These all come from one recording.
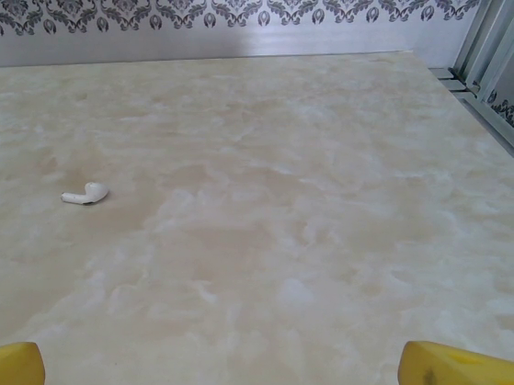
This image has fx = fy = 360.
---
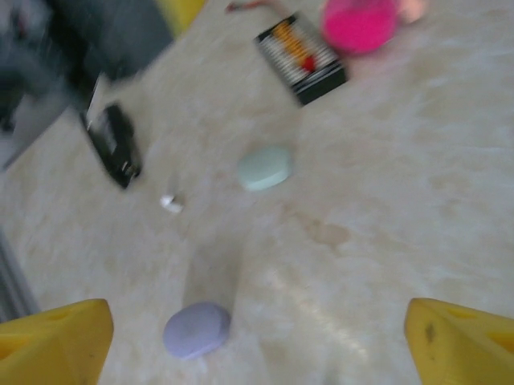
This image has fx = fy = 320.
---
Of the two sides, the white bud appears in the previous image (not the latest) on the left.
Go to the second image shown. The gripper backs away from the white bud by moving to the right.
